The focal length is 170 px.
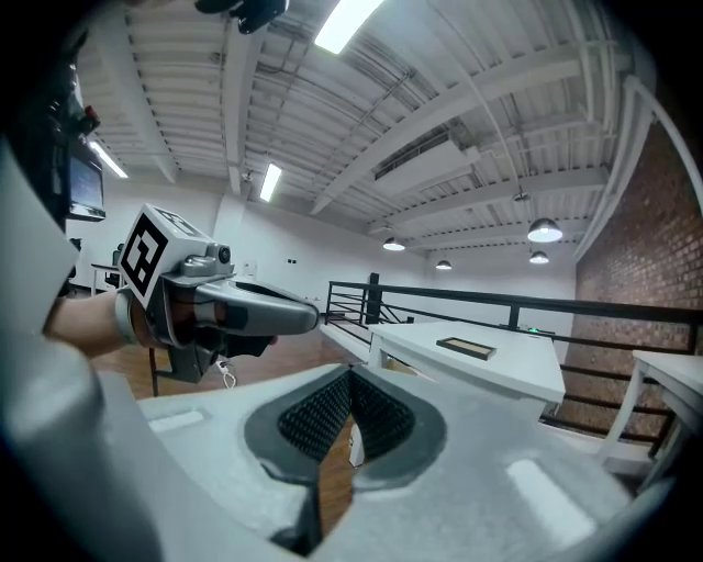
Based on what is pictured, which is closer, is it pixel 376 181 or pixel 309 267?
pixel 376 181

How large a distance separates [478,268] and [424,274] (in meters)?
2.145

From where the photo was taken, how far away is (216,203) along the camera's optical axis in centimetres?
295.2

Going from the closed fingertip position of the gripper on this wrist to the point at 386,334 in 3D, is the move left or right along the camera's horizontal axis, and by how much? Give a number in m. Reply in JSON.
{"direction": "right", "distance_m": 0.122}

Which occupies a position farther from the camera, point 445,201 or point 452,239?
point 452,239

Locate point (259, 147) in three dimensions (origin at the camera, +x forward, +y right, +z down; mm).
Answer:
(2130, -1589, -2276)

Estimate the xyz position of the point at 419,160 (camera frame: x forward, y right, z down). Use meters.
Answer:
(1.854, 0.875, -1.628)

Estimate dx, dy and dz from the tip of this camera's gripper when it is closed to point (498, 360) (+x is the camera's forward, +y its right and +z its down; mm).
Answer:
(220, 382, 152)

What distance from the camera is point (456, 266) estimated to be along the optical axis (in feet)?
18.128

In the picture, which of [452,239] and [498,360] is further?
[452,239]

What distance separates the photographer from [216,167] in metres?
2.492

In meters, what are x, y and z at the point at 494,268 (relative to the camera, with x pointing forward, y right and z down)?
(4.614, 4.763, -0.458)

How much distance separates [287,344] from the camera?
7.537 feet

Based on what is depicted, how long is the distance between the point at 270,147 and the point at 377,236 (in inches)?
154.10

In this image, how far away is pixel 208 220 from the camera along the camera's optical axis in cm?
290.1

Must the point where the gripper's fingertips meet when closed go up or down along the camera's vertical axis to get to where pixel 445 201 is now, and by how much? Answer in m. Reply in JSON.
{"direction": "up", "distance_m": 1.729}

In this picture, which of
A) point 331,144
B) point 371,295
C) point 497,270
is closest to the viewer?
point 331,144

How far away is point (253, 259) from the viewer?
346.5 cm

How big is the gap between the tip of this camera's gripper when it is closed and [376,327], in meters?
0.541

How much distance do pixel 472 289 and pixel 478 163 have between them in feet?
14.601

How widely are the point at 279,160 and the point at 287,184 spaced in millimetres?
825

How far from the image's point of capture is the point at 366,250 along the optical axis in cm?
513.0

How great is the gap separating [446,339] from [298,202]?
4.482 meters

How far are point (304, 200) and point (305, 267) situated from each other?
70.21 inches

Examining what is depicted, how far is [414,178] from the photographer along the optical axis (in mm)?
2216

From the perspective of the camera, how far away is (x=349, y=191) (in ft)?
11.255

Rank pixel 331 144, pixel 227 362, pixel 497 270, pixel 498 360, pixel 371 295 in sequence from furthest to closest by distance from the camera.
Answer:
pixel 497 270 > pixel 371 295 > pixel 331 144 > pixel 227 362 > pixel 498 360
